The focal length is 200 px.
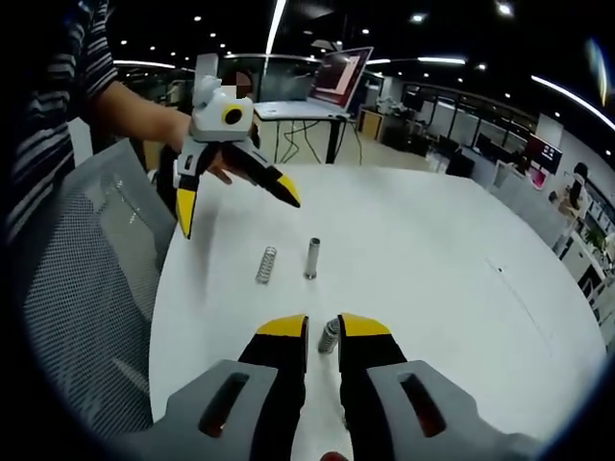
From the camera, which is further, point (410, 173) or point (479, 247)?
point (410, 173)

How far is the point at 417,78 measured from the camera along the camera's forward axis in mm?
3921

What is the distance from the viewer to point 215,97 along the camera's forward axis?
17.0 cm

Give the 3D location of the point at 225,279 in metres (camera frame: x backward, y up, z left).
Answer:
(-0.229, -0.062, 0.111)

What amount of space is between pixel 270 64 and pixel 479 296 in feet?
18.964

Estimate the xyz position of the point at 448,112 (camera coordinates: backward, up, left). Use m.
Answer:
(-3.680, 2.898, -3.331)

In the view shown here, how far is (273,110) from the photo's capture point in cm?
51.5

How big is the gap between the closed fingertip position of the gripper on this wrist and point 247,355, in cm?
6.9

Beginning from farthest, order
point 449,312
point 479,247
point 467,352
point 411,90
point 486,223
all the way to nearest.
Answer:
point 411,90
point 486,223
point 479,247
point 449,312
point 467,352

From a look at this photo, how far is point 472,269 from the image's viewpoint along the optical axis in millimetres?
293

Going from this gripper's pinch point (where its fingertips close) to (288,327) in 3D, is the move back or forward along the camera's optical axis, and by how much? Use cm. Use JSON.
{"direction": "back", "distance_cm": 3.5}

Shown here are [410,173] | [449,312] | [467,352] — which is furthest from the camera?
[410,173]

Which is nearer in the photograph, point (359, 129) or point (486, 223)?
point (486, 223)

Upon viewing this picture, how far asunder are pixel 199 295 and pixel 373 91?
5.946 meters

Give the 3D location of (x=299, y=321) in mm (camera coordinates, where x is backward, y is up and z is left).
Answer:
(-98, -48, 8)

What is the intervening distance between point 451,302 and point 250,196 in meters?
0.402

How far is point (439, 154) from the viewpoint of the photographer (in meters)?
3.928

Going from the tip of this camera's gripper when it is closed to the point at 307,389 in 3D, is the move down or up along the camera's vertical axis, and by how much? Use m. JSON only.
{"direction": "down", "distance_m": 0.083}

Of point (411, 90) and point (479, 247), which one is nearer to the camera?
point (479, 247)

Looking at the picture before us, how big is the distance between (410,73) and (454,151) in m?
2.648

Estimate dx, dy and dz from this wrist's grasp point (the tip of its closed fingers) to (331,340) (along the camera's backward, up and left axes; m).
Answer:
(-0.033, -0.036, -0.010)

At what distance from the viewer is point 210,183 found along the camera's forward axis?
0.421 metres

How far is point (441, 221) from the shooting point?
0.416 meters

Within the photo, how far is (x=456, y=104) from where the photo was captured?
11.157ft

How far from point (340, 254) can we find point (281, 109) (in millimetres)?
486

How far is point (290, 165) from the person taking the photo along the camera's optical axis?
0.551 m

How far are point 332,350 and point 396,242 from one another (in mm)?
222
